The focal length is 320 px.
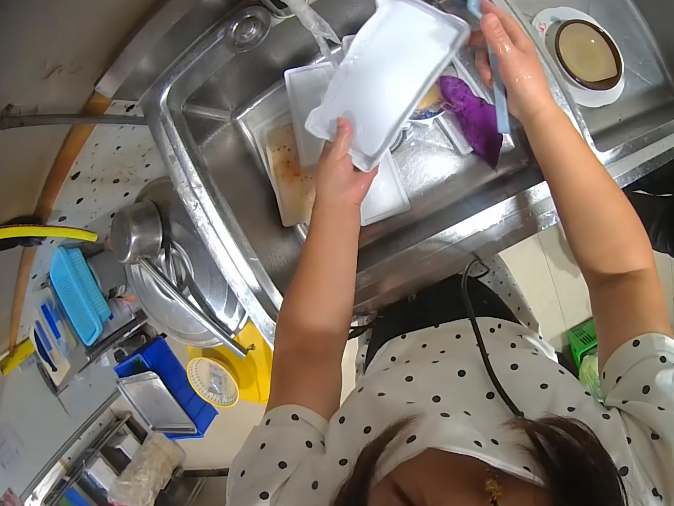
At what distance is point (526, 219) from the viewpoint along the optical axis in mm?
389

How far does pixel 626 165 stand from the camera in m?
0.319

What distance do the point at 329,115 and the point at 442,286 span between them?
286 mm

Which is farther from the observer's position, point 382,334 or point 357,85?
point 382,334

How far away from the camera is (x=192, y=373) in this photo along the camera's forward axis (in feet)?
3.337

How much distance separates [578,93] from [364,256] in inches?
24.34

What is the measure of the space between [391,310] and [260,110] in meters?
0.514

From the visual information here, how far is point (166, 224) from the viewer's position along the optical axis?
0.674 meters

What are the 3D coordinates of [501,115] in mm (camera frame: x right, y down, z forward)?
(171, -153, 285)

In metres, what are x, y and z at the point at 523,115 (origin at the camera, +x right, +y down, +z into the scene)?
(0.187, -0.147, 0.263)

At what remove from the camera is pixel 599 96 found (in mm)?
439

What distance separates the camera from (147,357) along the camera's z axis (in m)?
1.122

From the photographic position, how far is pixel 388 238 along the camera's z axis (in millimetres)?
687

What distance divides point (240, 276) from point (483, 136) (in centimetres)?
50.5

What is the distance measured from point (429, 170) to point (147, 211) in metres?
0.615

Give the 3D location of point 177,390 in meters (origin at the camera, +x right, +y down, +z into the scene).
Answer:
(-0.734, 0.585, 1.182)

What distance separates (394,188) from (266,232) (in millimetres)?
265

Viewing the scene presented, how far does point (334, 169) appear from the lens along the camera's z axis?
37.7cm

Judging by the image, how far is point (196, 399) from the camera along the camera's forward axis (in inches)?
48.96
